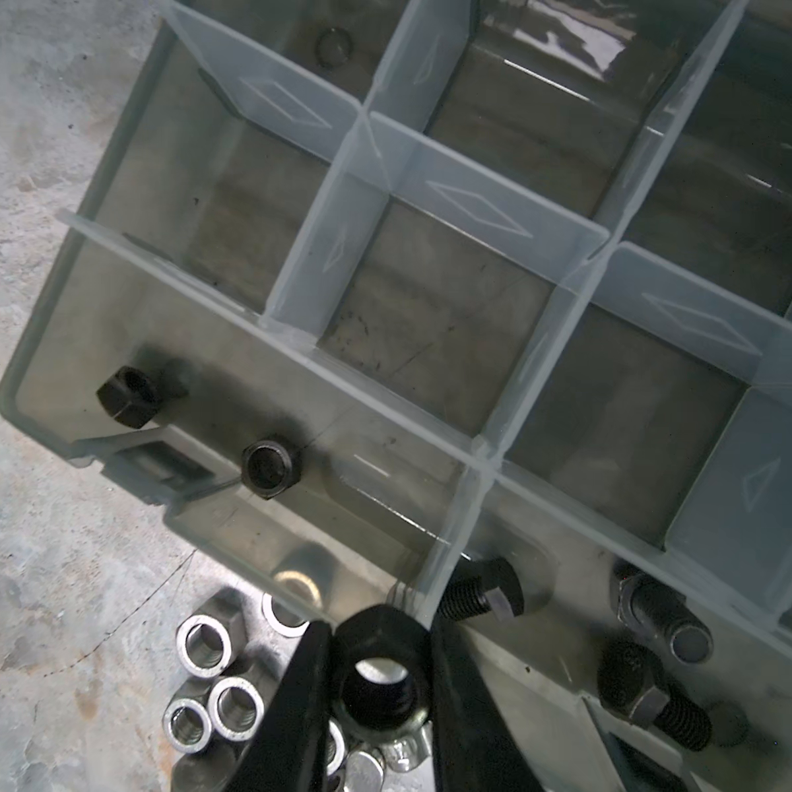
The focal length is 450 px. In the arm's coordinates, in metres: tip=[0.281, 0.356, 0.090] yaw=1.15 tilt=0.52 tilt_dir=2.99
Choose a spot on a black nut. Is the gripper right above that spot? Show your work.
Black nut: at (129, 394)
Where the gripper would land: (371, 645)
Error right in the picture: about -0.102 m
Error up in the picture: about 0.051 m
Picture right, in the arm's axes = (cos(yaw), sin(yaw)) = (cos(1.15), sin(1.15)) = (0.408, 0.913)
Picture up, in the arm's axes = (-sin(yaw), cos(yaw)) = (-0.913, 0.408)
Move = error right * picture right + error up * picture up = -0.102 * (0.408, 0.913) + 0.051 * (-0.913, 0.408) = (-0.088, -0.072) m
New position = tip + move = (0.281, 0.356) + (-0.088, -0.072) = (0.193, 0.284) m
Distance to move = sqrt((-0.088)^2 + (-0.072)^2) = 0.114 m
Lined up (within 0.02 m)? 0.114 >= 0.02, so no
